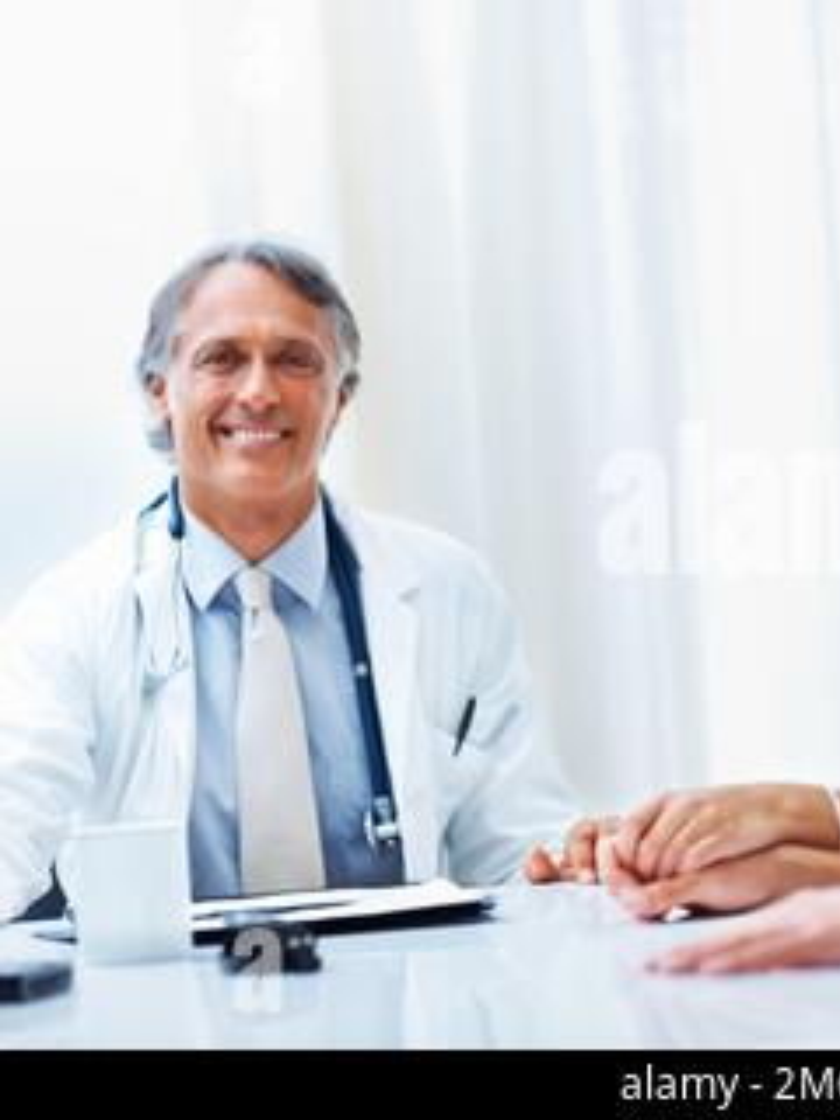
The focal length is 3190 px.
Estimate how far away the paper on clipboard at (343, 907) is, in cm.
209.2
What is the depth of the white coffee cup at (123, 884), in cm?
197.9
